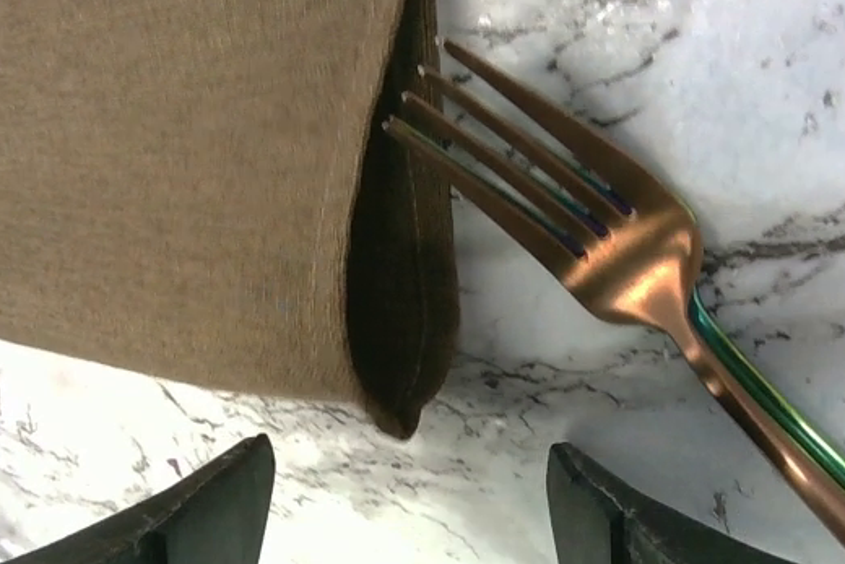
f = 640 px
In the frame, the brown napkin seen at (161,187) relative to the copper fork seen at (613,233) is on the left.
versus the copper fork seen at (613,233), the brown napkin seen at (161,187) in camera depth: farther
